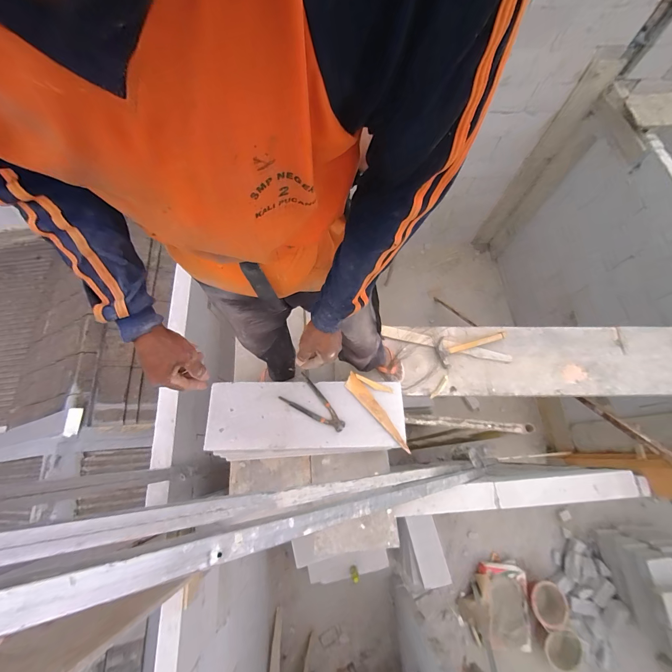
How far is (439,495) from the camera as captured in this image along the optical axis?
130.4 centimetres

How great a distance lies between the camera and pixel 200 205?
26.4 cm

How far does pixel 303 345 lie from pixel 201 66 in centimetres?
42.1

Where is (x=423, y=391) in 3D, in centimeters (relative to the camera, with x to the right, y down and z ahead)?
(36.0, 22.7, 125.8)

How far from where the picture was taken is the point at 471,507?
4.290 feet

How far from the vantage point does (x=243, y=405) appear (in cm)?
96.8

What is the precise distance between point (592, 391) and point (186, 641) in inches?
75.47

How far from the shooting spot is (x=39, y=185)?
13.16 inches

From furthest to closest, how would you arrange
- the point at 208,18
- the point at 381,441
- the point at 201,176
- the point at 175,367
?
the point at 381,441 > the point at 175,367 > the point at 201,176 > the point at 208,18

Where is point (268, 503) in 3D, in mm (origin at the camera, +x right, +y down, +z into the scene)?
(-141, 352, 642)

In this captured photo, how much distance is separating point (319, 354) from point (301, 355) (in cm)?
3.7

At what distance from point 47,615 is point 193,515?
249 millimetres

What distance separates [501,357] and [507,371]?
62 millimetres

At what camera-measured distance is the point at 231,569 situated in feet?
5.70

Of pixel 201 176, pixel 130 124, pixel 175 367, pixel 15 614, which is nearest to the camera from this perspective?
pixel 130 124

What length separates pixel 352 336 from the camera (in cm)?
71.8

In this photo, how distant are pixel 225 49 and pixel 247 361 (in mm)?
1256

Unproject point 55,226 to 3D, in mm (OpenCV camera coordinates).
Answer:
(-321, -126, 351)

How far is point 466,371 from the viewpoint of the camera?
1.32 m

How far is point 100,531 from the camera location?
0.42 metres

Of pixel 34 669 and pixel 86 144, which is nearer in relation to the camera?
pixel 86 144

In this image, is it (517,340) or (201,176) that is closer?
(201,176)

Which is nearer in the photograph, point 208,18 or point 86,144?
point 208,18
